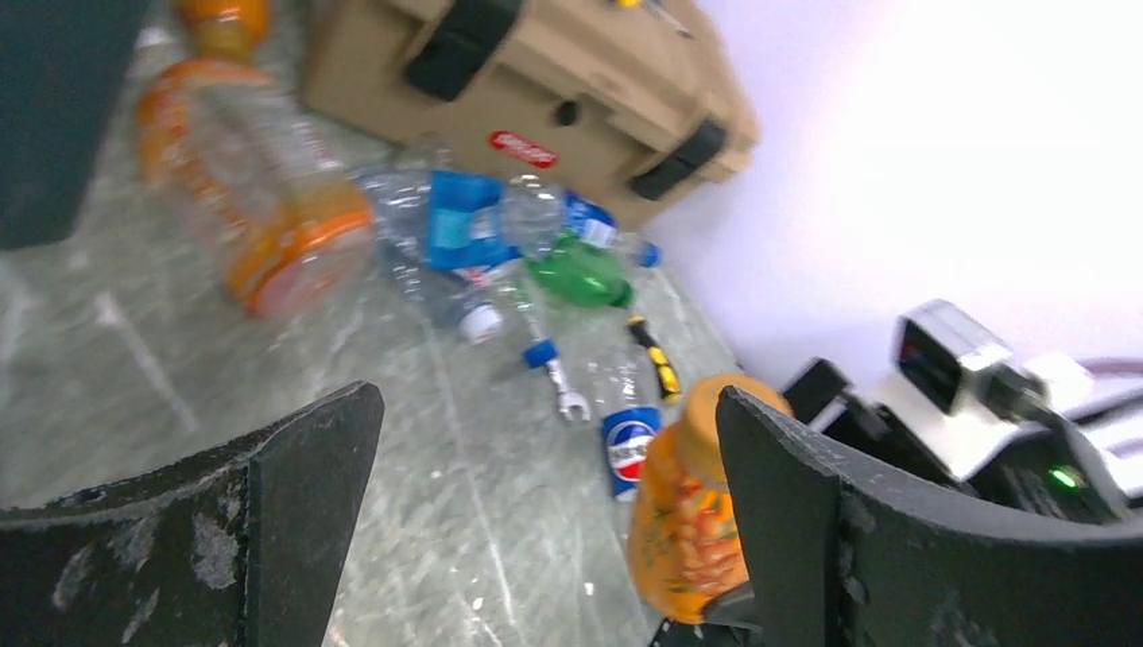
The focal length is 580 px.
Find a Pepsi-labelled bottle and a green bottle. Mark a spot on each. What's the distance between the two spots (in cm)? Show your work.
Pepsi-labelled bottle: at (624, 384), depth: about 62.2 cm
Green bottle: at (577, 272), depth: about 58.0 cm
Difference across the image: about 12.6 cm
Depth difference = 62.2 - 58.0 = 4.2 cm
Total distance = sqrt(difference across the image^2 + depth difference^2) = sqrt(12.6^2 + 4.2^2) = 13.3 cm
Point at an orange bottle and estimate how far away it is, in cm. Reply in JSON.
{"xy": [684, 549], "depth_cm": 22.8}
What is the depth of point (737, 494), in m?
0.130
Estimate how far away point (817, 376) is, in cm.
30.7
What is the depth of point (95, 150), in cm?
28.1
